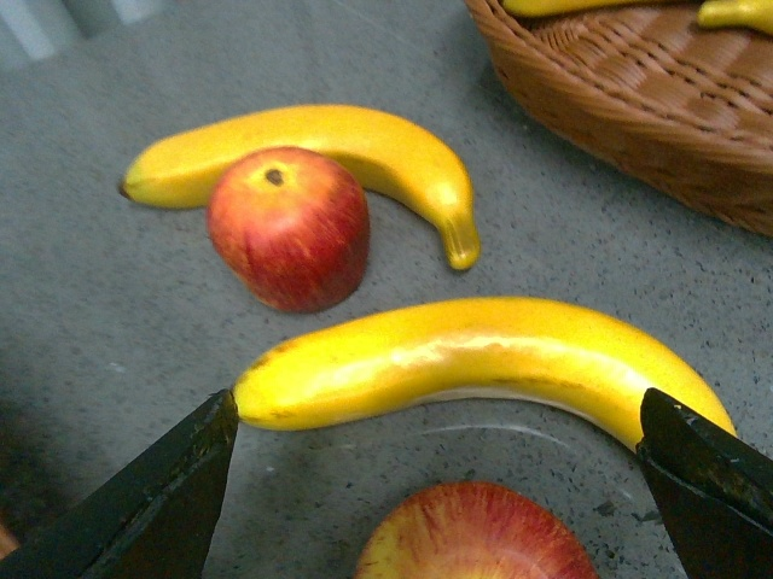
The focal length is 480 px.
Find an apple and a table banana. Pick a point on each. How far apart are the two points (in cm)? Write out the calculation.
Apple: at (288, 222), depth ≈ 18.6 cm
Table banana: at (568, 356), depth ≈ 17.7 cm
Offset across the image ≈ 11.6 cm
Depth offset = 18.6 - 17.7 = 0.9 cm
Total distance = sqrt(offset across the image^2 + depth offset^2) = sqrt(11.6^2 + 0.9^2) = 11.6 cm
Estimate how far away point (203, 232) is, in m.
0.265
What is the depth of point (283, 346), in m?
0.186
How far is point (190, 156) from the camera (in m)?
0.251
